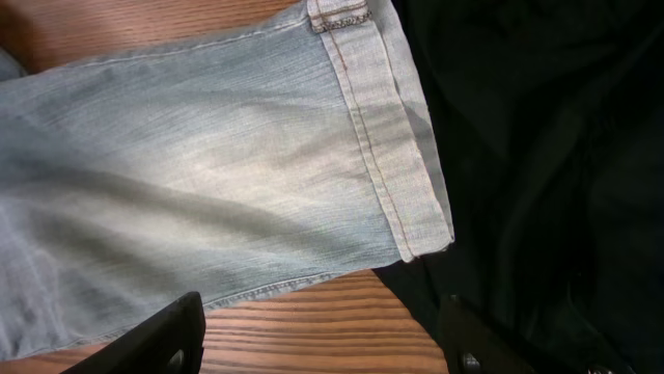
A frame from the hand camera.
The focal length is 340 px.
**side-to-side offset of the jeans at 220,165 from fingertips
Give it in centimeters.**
Left 8.2 centimeters.

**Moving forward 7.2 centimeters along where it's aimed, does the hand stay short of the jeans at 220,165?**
Yes.

